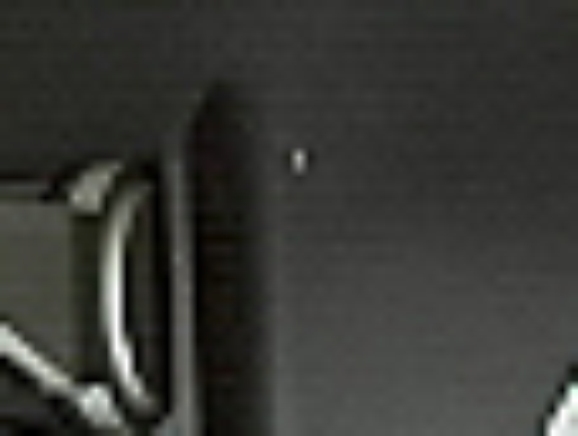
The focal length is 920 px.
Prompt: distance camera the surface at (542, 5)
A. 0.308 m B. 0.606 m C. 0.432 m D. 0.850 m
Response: C. 0.432 m

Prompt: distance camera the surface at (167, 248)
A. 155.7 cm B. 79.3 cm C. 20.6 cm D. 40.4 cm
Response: D. 40.4 cm

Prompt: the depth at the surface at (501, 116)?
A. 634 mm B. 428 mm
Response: B. 428 mm

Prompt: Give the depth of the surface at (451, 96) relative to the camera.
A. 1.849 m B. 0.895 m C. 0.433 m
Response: C. 0.433 m

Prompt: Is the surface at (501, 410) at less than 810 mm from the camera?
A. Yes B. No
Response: A. Yes

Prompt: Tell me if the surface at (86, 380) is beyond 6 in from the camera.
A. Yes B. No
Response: A. Yes

